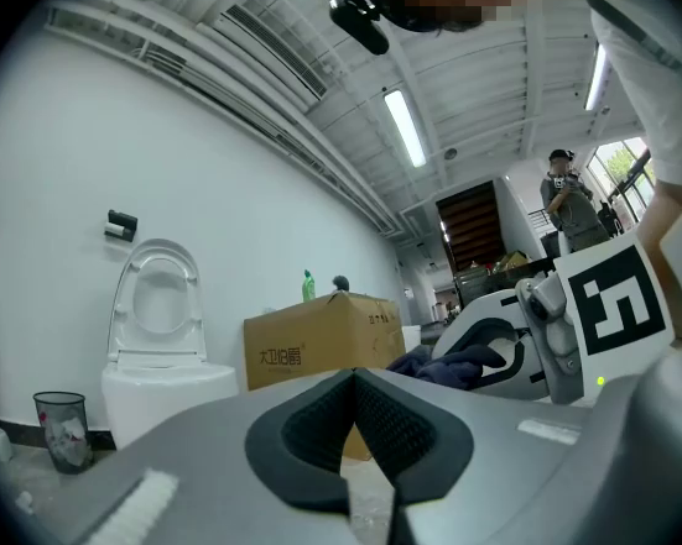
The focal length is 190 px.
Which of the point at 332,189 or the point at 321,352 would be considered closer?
the point at 321,352

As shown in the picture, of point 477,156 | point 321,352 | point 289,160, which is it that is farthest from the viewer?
point 477,156

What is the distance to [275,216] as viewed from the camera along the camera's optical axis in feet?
5.519

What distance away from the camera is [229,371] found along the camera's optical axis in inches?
14.71

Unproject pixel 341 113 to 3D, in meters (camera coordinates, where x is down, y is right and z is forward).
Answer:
(-1.952, -0.034, 1.887)

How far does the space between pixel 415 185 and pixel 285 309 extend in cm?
334.0

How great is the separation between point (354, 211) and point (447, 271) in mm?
3167

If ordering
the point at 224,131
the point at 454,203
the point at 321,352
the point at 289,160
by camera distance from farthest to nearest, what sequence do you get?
the point at 454,203
the point at 289,160
the point at 224,131
the point at 321,352

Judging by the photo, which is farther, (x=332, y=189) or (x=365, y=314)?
(x=332, y=189)

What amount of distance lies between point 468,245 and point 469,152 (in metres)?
2.321

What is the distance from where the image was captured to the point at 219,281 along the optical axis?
43.30 inches

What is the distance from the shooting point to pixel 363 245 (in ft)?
10.364

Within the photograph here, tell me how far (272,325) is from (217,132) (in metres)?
1.751

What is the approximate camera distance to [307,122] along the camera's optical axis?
166.9 centimetres

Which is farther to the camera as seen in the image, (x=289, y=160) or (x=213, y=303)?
(x=289, y=160)

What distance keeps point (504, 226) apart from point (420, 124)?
301.3 centimetres

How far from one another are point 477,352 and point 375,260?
3.364 meters

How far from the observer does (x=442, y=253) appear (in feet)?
15.559

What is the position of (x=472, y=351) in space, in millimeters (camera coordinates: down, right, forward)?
(71, 116, 135)

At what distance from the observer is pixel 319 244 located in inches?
84.57

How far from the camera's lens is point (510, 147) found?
2.210 metres

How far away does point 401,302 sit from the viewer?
13.284ft

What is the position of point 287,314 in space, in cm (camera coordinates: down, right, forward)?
(20.2, -25.8, 87.6)
